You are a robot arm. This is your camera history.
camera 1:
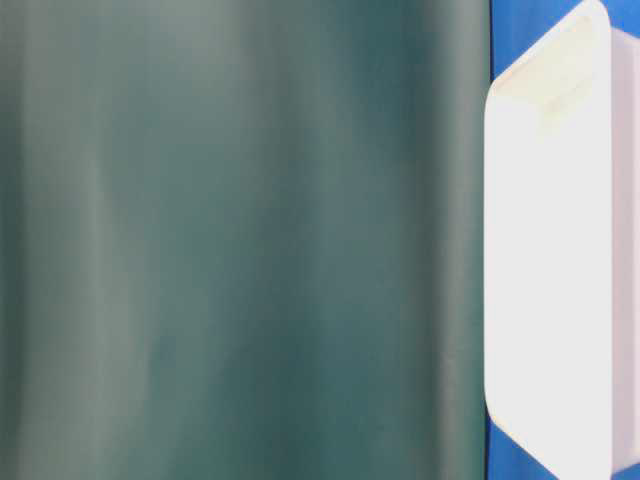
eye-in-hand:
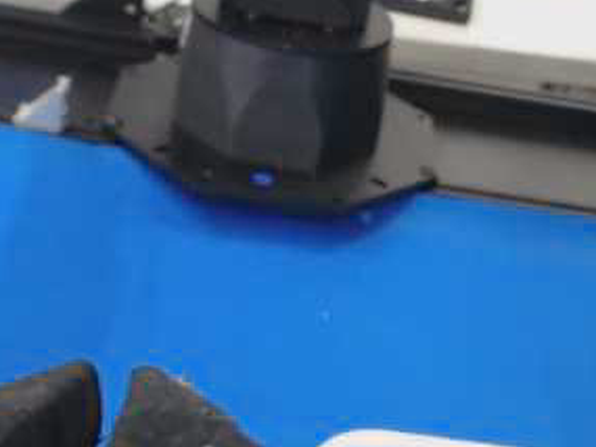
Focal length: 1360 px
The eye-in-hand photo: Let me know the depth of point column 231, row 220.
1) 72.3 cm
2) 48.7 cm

1)

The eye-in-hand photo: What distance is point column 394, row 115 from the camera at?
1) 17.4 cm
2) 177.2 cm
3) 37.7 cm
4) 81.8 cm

4)

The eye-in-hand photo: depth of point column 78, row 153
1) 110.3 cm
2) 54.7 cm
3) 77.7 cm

3)

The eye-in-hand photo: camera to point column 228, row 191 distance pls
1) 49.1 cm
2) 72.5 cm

2)

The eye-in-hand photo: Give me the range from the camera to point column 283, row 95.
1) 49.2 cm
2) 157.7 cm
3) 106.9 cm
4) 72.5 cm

4)

